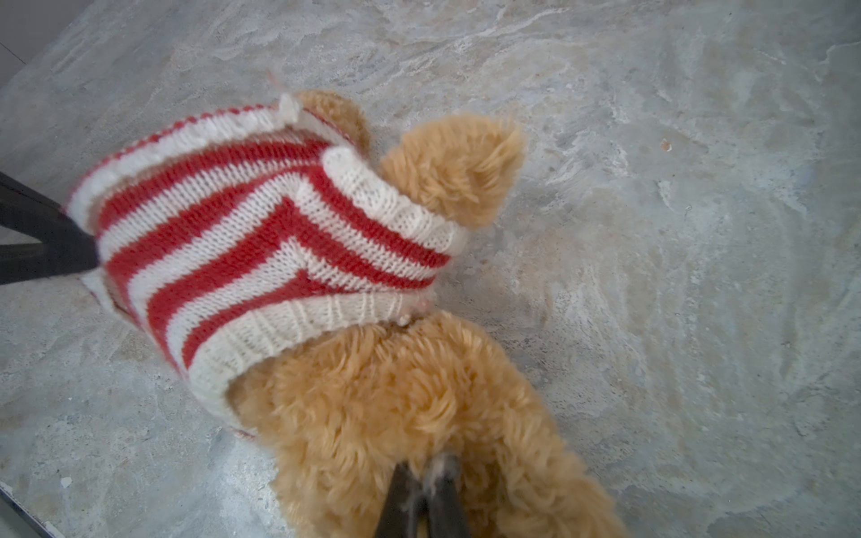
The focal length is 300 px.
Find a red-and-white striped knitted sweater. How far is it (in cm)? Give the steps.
Location: (261, 245)
Edges: (152, 136), (344, 327)
Span in the image = sqrt((344 - 152)^2 + (327 - 136)^2) = 271 px
Actual span: about 8.3 cm
Distance = focal length * actual span / span in the image = 300 * 8.3 / 271 = 9.2 cm
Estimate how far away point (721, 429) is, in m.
0.169
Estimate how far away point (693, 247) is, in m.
0.205
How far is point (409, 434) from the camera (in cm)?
8.2
